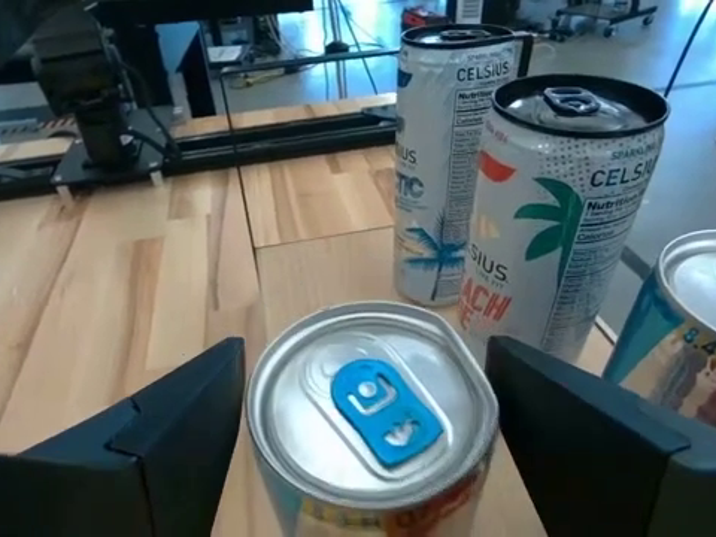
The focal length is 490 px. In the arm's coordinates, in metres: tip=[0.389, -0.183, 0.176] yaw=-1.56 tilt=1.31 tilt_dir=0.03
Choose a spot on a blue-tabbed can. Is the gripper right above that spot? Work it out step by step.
Blue-tabbed can: pixel (367, 410)
Spot straight below the gripper: (372, 360)
Gap right in the image ≈ -0.002 m
Gap up in the image ≈ -0.013 m
Image right, in the arm's axes = (cos(yaw), sin(yaw)) = (cos(-1.56), sin(-1.56)) = (0.011, -1.000)
Image up, in the arm's axes = (-sin(yaw), cos(yaw)) = (1.000, 0.011)
Move = gap right × image right + gap up × image up = -0.002 × (0.011, -1.000) + (-0.013) × (1.000, 0.011) = (-0.013, 0.002) m
Goal = tip + move = (0.389, -0.183) + (-0.013, 0.002) = (0.376, -0.181) m
Distance to move = √((-0.013)² + 0.002²) = 0.013 m
Lined up (within 0.02 m)? 0.013 < 0.02, so yes
